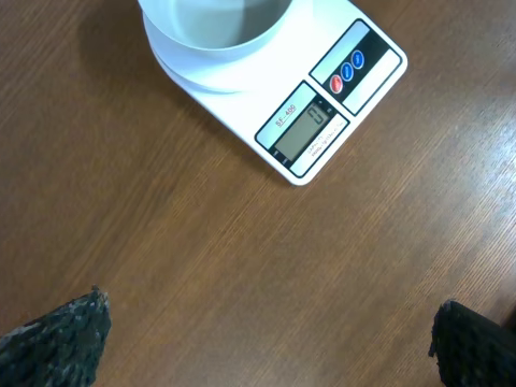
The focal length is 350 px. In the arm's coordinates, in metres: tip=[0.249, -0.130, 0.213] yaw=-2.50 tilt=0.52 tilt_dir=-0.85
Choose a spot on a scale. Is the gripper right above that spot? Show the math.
Scale: at (294, 95)
Going straight down, the gripper lands at: (287, 246)
Error right in the image ≈ 0.006 m
Error up in the image ≈ 0.133 m
Image right, in the arm's axes = (cos(yaw), sin(yaw)) = (cos(-2.50), sin(-2.50)) = (-0.801, -0.598)
Image up, in the arm's axes = (-sin(yaw), cos(yaw)) = (0.598, -0.801)
Move = error right * image right + error up * image up = 0.006 * (-0.801, -0.598) + 0.133 * (0.598, -0.801) = (0.075, -0.110) m
Goal = tip + move = (0.249, -0.130) + (0.075, -0.110) = (0.324, -0.240) m
Length of the move = sqrt(0.075^2 + (-0.110)^2) = 0.133 m
Lined up (within 0.02 m)? 0.133 >= 0.02, so no
